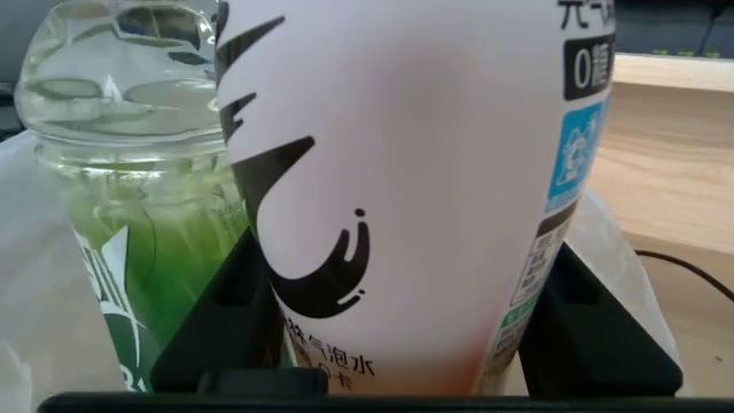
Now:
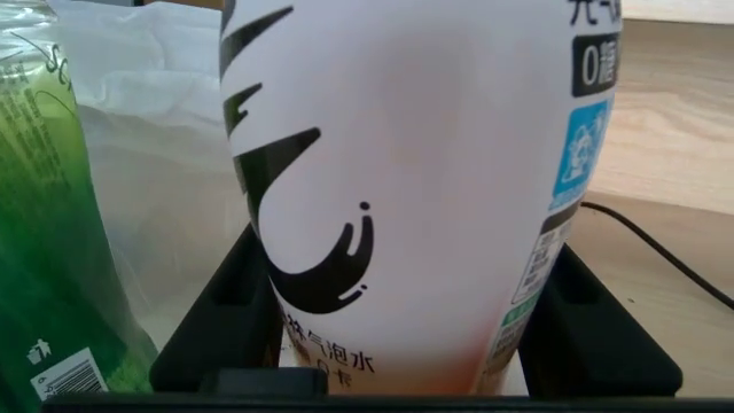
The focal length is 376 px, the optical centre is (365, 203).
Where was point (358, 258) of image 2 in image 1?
on the gripper
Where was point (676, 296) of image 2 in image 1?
out of view
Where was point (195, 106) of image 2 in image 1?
hidden
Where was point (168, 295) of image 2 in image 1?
hidden
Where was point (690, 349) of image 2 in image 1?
out of view
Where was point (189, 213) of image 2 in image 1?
hidden
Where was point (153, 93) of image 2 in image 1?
hidden
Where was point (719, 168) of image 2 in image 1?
out of view
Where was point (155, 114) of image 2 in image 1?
hidden
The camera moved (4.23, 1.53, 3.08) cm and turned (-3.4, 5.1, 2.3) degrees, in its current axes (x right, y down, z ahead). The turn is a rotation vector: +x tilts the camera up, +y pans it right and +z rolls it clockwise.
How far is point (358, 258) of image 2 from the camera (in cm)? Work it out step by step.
In image 1: it moves with the camera, so can't triangulate
Depth by eye: about 6.2 cm
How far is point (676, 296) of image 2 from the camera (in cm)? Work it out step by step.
In image 1: out of view, so can't triangulate
Depth by eye: about 22.0 cm
